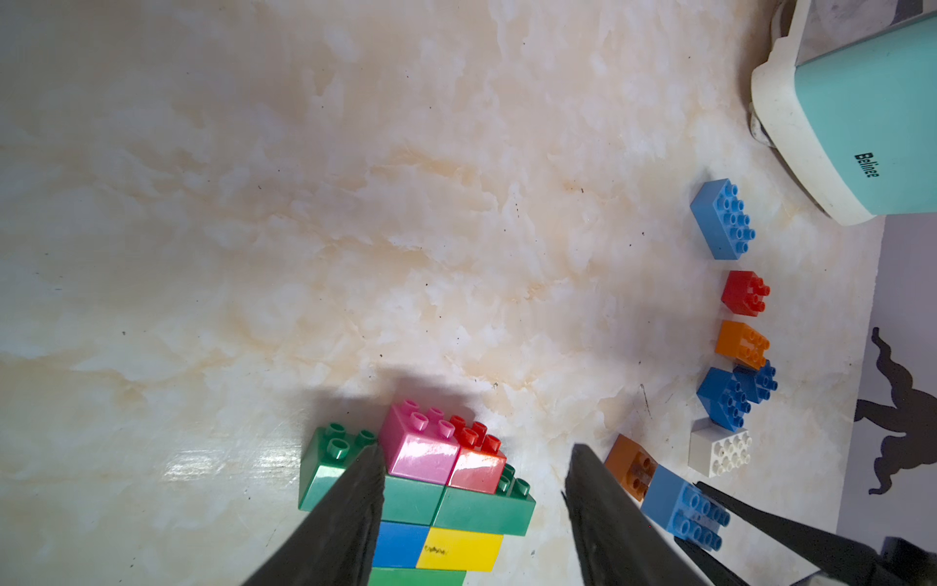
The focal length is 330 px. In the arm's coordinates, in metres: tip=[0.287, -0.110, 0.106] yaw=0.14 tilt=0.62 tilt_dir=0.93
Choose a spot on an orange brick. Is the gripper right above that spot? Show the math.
Orange brick: at (632, 469)
Where the gripper would land: (394, 373)
Gap right in the image: about 0.176 m
Gap up in the image: about -0.088 m
Image right, in the arm's axes = (cos(yaw), sin(yaw)) = (cos(0.14), sin(0.14)) = (0.990, 0.140)
Image up, in the arm's axes = (-sin(yaw), cos(yaw)) = (-0.140, 0.990)
Move = gap right * image right + gap up * image up = 0.176 * (0.990, 0.140) + (-0.088) * (-0.140, 0.990) = (0.187, -0.062) m
New position = tip + move = (0.287, -0.110) + (0.187, -0.062) = (0.474, -0.172) m
Distance to move = sqrt(0.187^2 + (-0.062)^2) = 0.197 m
Lined up (within 0.02 m)? 0.197 >= 0.02, so no
